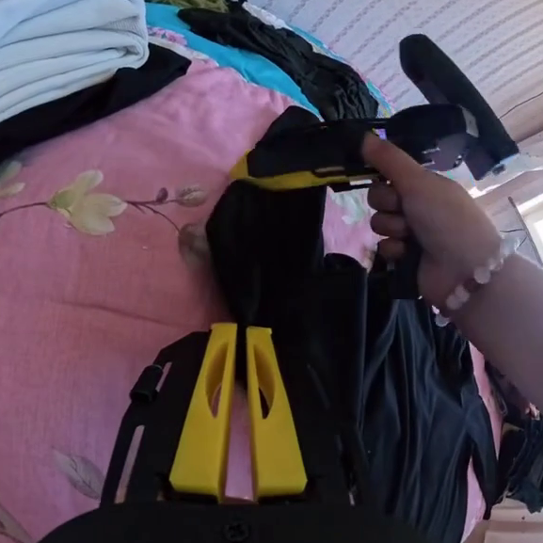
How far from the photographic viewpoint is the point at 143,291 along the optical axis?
6.68 inches

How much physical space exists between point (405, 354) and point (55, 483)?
37.9cm

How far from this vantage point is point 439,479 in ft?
0.880

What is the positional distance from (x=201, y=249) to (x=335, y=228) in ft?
0.627

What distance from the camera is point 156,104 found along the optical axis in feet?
0.837

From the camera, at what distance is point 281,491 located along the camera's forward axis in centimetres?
5.1

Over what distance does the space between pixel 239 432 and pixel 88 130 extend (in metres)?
0.294

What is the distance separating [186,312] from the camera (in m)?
0.180

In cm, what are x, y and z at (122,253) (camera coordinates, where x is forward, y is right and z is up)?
(17.2, -10.5, 1.6)

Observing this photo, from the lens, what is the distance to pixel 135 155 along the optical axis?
8.36 inches

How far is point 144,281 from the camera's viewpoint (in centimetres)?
17.3

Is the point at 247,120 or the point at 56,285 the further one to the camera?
the point at 247,120

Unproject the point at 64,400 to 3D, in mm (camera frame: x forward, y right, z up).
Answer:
(111, -121, -70)

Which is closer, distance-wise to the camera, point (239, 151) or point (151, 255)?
point (151, 255)

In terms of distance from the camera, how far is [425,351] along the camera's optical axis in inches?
14.45

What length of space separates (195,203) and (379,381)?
249mm

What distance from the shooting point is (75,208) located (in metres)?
0.166

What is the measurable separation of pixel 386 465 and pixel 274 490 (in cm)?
25.6

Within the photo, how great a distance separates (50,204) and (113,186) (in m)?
0.053

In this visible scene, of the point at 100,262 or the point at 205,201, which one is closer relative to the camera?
the point at 100,262

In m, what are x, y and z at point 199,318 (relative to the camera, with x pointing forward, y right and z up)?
(0.184, -0.052, -0.033)

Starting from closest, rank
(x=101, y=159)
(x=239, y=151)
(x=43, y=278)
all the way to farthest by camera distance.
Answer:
(x=43, y=278)
(x=101, y=159)
(x=239, y=151)

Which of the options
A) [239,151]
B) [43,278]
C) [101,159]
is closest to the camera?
[43,278]
